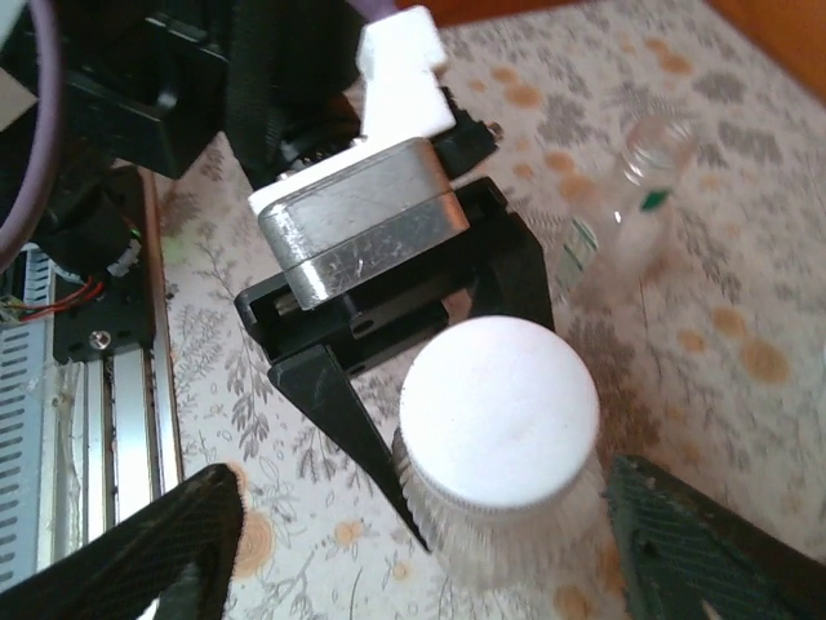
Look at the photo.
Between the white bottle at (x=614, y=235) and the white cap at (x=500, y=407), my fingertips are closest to the white cap.
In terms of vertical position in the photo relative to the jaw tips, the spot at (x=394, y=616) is further down.
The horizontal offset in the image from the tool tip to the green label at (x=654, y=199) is 14.5 centimetres right.
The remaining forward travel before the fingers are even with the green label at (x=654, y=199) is 23.6 centimetres.
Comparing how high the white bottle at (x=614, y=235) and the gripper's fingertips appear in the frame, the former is higher.
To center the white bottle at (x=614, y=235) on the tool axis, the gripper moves 13.0 centimetres right and 3.2 centimetres down.
